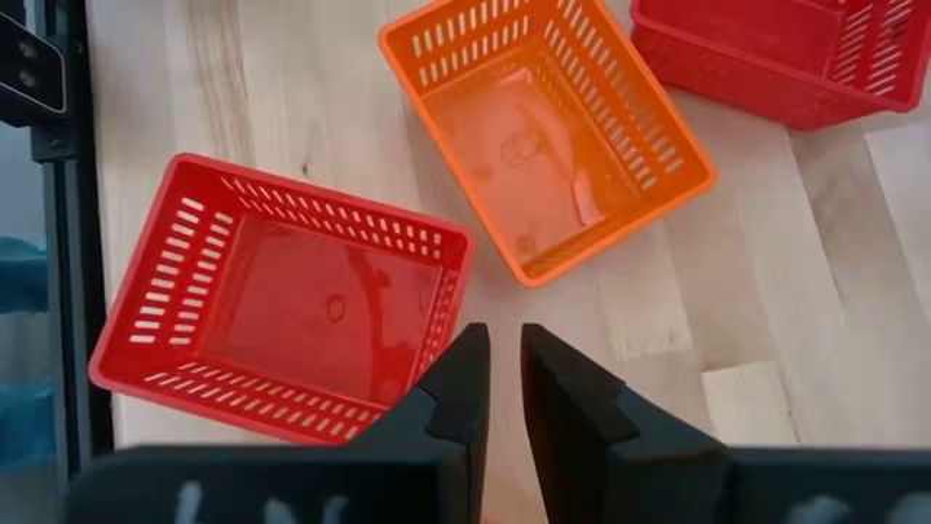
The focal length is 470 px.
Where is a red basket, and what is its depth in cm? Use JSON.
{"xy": [280, 328], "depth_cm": 26.4}
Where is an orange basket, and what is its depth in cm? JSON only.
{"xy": [576, 159], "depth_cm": 28.5}
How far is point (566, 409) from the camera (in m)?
0.074
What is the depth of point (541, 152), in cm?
28.5
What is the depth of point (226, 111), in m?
0.287
